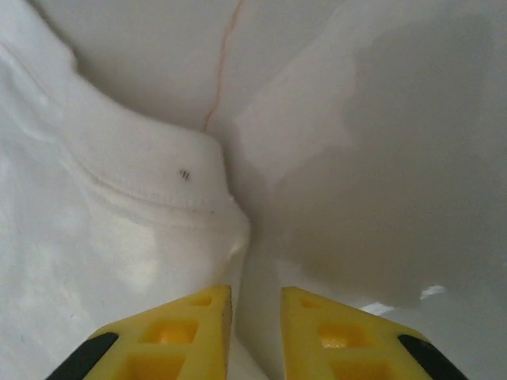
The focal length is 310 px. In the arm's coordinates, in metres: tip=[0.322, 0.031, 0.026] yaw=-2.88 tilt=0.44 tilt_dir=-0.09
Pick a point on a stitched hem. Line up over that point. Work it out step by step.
Stitched hem: at (151, 194)
Going straight down, the gripper lands at: (271, 278)
Offset right in the picture ≈ -0.038 m
Offset up in the picture ≈ 0.028 m
Picture right, in the arm's axes = (cos(yaw), sin(yaw)) = (cos(-2.88), sin(-2.88)) = (-0.966, -0.259)
Picture up, in the arm's axes = (-sin(yaw), cos(yaw)) = (0.259, -0.966)
Move = offset right × picture right + offset up × picture up = -0.038 × (-0.966, -0.259) + 0.028 × (0.259, -0.966) = (0.044, -0.017) m
New position = tip + move = (0.322, 0.031) + (0.044, -0.017) = (0.366, 0.014) m
Distance to move = √(0.044² + (-0.017)²) = 0.047 m
Lined up to begin with (within 0.02 m)? 0.047 ≥ 0.02, so no
